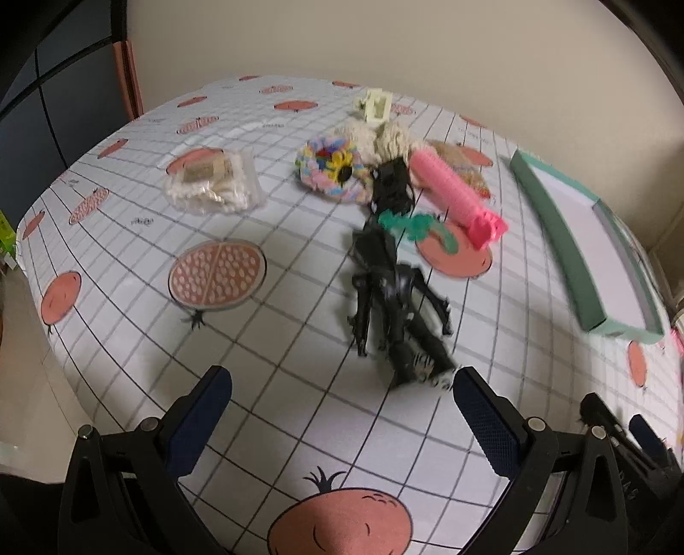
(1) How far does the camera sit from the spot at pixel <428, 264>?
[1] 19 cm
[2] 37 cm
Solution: [1] 19 cm
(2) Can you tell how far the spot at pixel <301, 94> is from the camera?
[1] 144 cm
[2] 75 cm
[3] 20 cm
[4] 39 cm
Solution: [4] 39 cm
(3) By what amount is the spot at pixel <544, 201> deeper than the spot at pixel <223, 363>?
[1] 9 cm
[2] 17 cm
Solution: [1] 9 cm
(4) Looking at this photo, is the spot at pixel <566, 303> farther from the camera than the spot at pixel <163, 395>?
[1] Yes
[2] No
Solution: [1] Yes
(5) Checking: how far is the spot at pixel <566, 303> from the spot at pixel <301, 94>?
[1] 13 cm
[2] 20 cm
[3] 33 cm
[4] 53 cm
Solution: [4] 53 cm
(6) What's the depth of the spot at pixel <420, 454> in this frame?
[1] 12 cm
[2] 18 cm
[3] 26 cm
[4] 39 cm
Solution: [1] 12 cm
